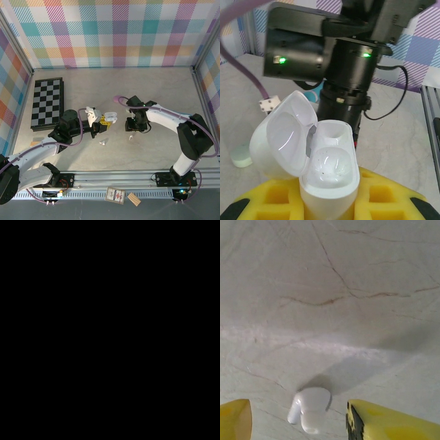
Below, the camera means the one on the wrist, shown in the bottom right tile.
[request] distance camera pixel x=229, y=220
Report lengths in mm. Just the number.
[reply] 101
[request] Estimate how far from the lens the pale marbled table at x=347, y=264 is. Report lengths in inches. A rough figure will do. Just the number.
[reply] 4
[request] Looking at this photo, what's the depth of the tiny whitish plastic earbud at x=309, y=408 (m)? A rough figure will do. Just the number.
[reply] 0.13
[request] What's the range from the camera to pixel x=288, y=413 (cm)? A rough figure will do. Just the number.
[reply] 14
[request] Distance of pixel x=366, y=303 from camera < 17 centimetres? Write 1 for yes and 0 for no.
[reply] 1
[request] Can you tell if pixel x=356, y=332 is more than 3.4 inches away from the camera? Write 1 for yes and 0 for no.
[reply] 1
